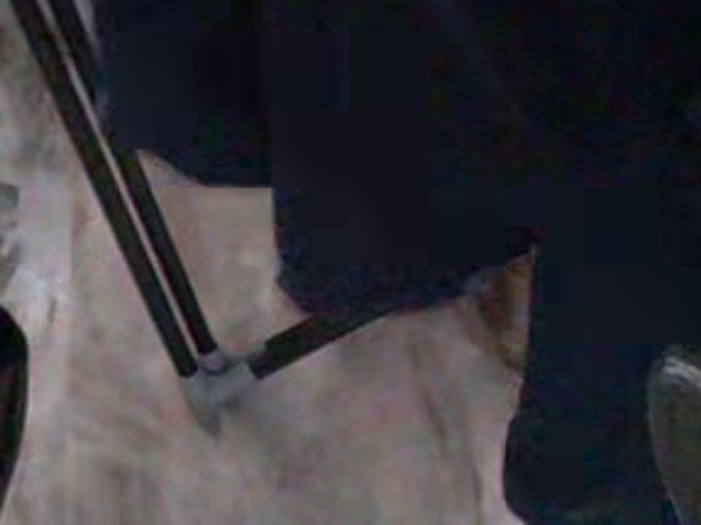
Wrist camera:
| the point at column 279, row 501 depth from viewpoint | 0.794 meters |
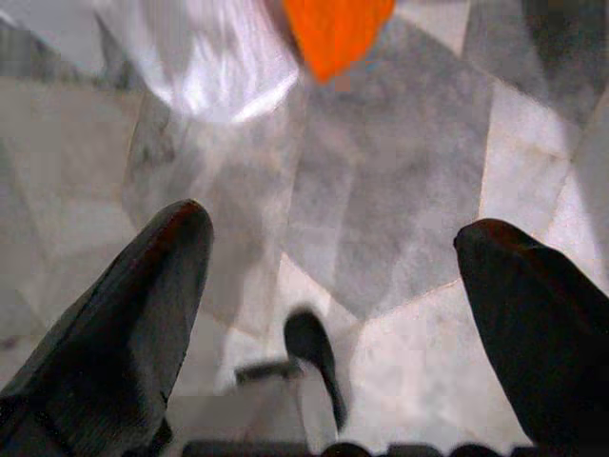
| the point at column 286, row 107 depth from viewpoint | 0.668 meters |
